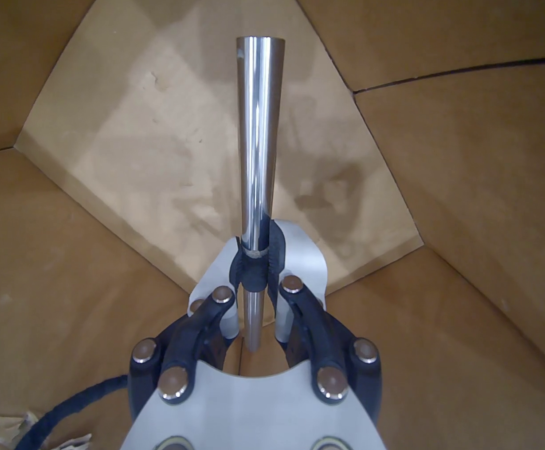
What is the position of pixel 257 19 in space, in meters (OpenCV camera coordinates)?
(-0.009, -0.115, 0.116)

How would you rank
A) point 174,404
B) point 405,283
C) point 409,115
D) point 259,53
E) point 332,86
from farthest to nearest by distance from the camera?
1. point 405,283
2. point 332,86
3. point 409,115
4. point 259,53
5. point 174,404

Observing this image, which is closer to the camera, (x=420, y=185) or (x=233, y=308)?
(x=233, y=308)

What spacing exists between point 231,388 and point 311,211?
0.443 feet

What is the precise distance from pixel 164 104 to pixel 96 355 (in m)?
0.17

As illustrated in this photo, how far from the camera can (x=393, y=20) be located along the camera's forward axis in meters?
0.07

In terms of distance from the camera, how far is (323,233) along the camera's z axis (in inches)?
7.24

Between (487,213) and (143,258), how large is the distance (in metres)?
0.24

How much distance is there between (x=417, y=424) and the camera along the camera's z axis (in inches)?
4.56

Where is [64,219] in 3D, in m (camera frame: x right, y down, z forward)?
(-0.158, -0.004, 0.149)

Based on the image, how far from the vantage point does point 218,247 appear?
0.618 feet

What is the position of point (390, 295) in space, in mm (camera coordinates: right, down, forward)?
(98, 62, 182)

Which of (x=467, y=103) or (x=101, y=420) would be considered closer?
(x=467, y=103)

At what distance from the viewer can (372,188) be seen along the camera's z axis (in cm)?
16.8

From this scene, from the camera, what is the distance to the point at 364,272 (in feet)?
0.67

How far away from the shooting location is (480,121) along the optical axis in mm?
65

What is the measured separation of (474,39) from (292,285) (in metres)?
0.09

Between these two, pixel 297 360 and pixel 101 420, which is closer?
pixel 297 360

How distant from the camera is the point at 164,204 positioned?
168 millimetres

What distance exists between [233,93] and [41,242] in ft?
0.52

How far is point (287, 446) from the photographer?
46mm

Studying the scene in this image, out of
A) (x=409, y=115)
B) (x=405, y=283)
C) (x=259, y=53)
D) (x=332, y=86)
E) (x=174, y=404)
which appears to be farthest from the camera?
(x=405, y=283)

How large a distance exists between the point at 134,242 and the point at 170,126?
0.11 meters
